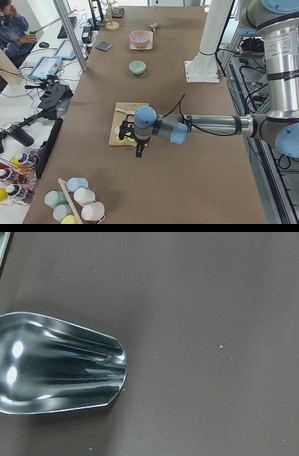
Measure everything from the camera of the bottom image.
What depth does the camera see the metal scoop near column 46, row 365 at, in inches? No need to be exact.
about 13 inches
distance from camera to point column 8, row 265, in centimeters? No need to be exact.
about 36 centimeters
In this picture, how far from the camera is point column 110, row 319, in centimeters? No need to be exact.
about 35 centimeters
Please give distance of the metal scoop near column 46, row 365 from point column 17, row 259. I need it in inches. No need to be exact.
about 5 inches
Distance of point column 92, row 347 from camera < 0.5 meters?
yep
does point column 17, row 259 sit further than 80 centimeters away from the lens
nope
